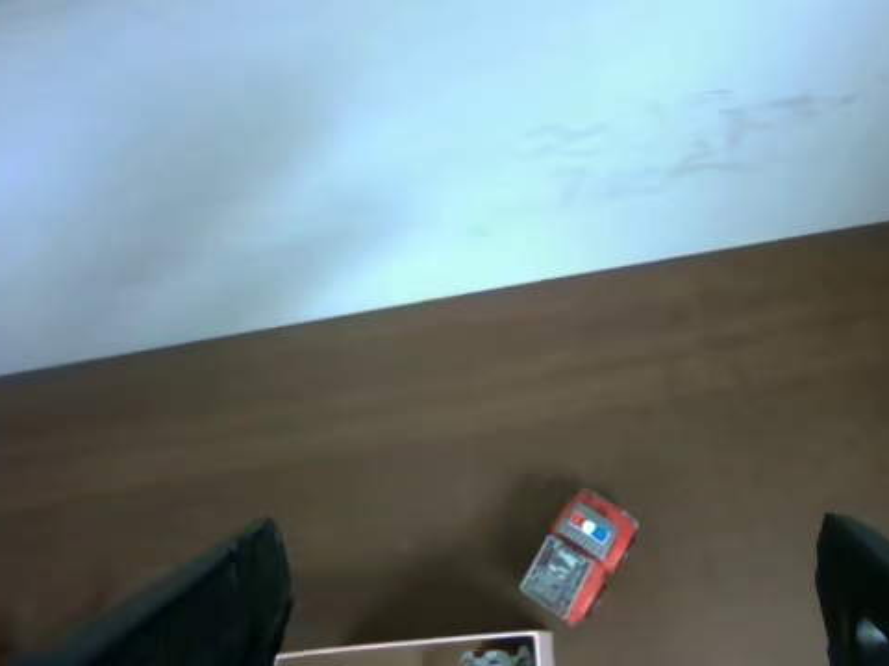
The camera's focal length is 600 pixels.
lateral offset of the red toy car from the gripper fingers?
Options: left: 37 mm | right: 37 mm

right: 37 mm

After going 370 mm forward, am I still short of the red toy car?
Options: Yes | No

No

